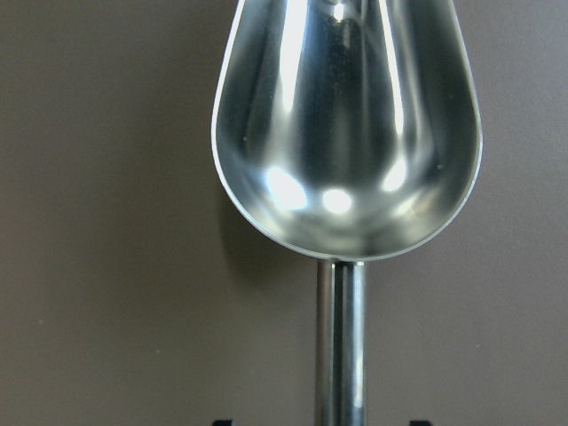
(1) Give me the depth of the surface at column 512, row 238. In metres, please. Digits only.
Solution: 0.191
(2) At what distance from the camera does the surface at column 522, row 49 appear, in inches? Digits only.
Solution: 7.4
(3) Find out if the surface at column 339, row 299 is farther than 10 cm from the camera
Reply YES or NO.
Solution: YES
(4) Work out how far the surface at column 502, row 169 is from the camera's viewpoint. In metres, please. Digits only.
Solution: 0.190
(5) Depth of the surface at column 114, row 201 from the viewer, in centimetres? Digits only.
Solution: 18.8
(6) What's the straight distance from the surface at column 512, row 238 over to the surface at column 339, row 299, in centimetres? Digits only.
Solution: 10.1
